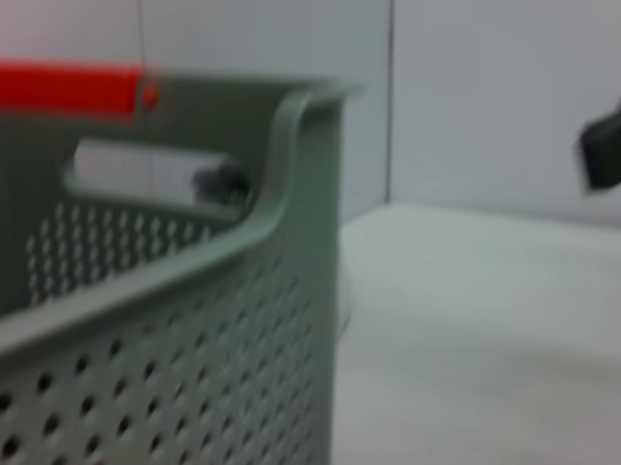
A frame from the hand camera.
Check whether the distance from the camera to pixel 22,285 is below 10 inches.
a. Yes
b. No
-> b
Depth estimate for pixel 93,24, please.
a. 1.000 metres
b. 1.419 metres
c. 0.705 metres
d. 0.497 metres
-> d
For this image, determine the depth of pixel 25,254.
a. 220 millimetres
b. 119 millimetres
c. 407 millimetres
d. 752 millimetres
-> c
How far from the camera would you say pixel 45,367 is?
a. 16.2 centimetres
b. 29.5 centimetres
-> a
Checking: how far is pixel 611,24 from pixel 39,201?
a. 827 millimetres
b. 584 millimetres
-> b
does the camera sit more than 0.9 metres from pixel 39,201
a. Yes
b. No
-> b
